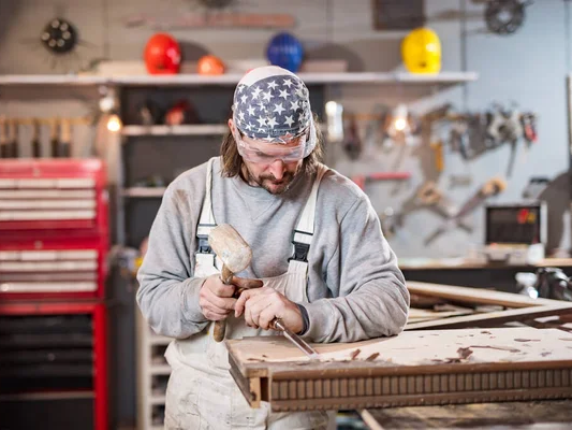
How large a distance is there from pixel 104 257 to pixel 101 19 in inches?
71.8

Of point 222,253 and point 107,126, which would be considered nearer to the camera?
point 222,253

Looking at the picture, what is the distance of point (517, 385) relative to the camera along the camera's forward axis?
4.93 ft

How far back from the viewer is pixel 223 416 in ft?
6.45

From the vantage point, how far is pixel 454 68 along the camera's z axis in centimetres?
573

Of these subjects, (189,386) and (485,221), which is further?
(485,221)

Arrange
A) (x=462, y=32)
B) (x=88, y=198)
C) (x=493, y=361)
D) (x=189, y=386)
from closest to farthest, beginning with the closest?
(x=493, y=361) → (x=189, y=386) → (x=88, y=198) → (x=462, y=32)

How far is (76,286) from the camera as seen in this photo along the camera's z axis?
16.0ft

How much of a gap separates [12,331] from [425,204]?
3074mm

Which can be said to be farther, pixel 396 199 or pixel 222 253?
pixel 396 199

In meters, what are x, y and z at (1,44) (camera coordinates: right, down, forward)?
(-2.11, -1.26, 5.50)

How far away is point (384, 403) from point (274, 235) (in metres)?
0.69

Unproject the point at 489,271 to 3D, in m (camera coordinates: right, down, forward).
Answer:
(1.32, 0.36, 4.85)

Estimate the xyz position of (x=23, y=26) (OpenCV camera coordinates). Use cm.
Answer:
(-195, -140, 551)

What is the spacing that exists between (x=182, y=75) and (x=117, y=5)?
88 centimetres

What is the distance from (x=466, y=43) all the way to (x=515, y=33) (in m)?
0.39

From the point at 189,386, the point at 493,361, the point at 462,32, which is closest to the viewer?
the point at 493,361

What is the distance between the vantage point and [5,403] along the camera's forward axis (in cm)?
497

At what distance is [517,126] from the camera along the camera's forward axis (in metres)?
5.64

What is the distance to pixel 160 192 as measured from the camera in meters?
5.28

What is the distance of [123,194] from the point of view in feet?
17.6

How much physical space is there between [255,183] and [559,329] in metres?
0.92

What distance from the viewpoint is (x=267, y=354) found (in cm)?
159
